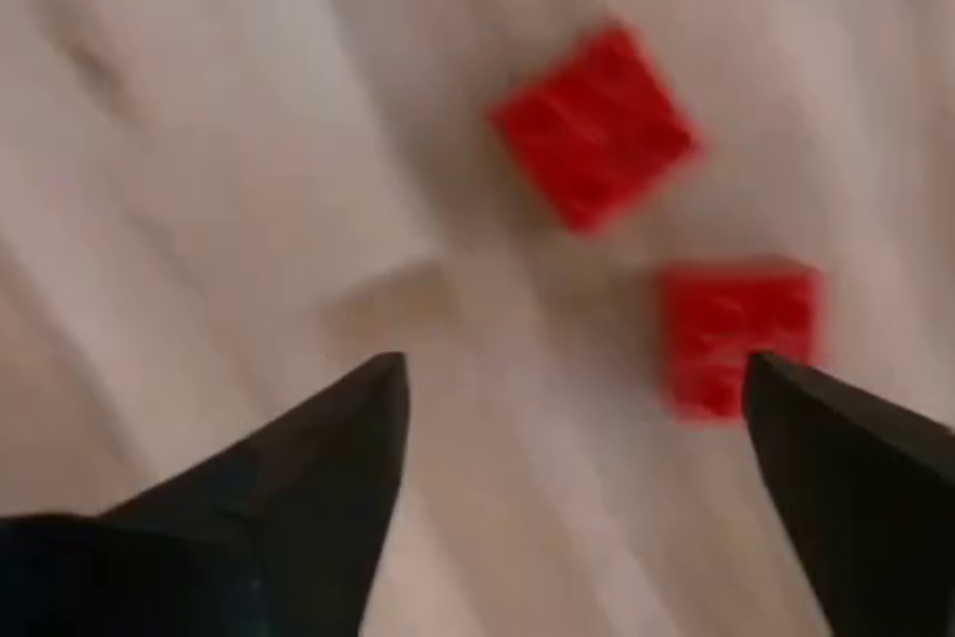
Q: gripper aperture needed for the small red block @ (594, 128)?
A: 3.1 centimetres
